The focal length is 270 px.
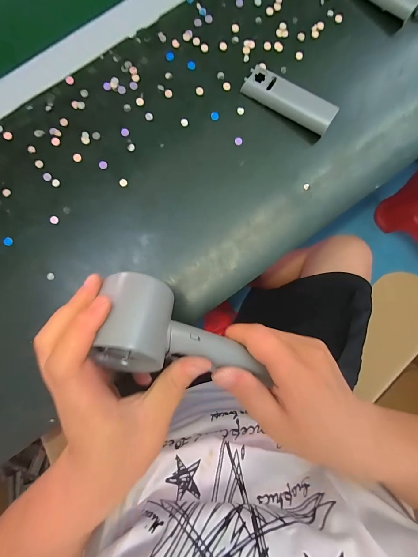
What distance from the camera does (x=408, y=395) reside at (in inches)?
43.51

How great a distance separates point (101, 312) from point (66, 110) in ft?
0.86

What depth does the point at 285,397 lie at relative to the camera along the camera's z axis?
0.629 feet

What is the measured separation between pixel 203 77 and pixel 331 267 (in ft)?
1.37

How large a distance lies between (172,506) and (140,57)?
0.45 meters

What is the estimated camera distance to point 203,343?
0.651ft

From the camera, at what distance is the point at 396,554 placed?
0.20 metres

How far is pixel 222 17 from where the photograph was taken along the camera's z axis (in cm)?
30.9

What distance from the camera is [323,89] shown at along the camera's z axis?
310 mm

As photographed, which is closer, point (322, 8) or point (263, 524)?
point (263, 524)

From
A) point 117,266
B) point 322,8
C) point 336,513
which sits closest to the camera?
point 336,513

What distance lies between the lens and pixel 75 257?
288 mm

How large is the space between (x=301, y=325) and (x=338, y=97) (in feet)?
1.17

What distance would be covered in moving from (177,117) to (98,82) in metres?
0.10

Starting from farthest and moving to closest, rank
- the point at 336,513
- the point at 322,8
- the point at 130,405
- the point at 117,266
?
1. the point at 322,8
2. the point at 117,266
3. the point at 336,513
4. the point at 130,405

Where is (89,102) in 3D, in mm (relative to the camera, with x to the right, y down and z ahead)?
(-133, -195, 300)

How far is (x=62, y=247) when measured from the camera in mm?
288

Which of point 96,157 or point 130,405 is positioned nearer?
point 130,405

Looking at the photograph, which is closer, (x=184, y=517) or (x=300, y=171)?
(x=184, y=517)

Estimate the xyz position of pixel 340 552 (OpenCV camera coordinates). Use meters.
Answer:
(0.091, 0.189, 0.187)

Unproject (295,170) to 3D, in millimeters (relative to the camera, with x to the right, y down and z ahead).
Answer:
(96, -119, 299)

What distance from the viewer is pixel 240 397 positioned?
197 mm

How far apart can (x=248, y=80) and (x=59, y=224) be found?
257mm
